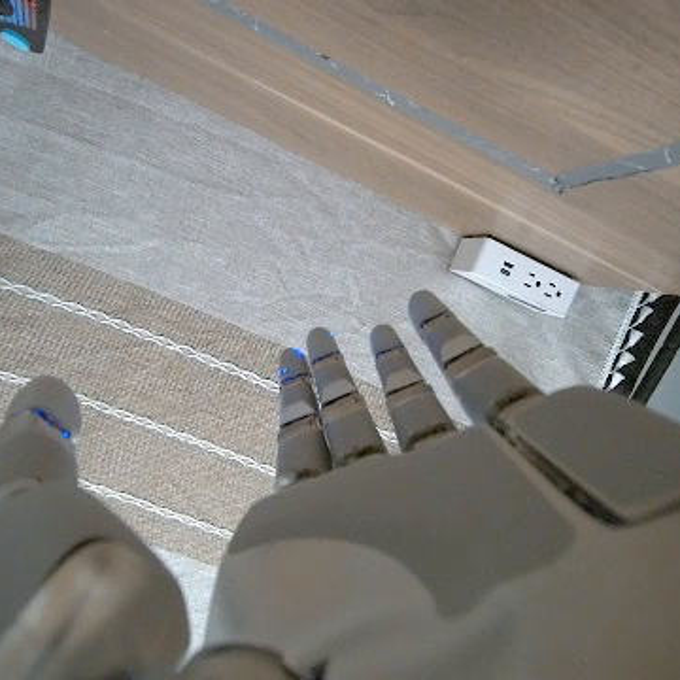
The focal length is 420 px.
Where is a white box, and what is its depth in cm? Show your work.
Position in the image: (518, 282)
Opposite edges: (457, 249), (573, 301)
Apparent size = sqrt((573 - 457)**2 + (301 - 249)**2) = 127 px
Real size ~ 15.3 cm
Depth = focal length * real size / apparent size = 420 * 15.3 / 127 = 50.6 cm
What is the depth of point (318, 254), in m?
0.560
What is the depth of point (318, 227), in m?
0.555
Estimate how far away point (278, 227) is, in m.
0.550
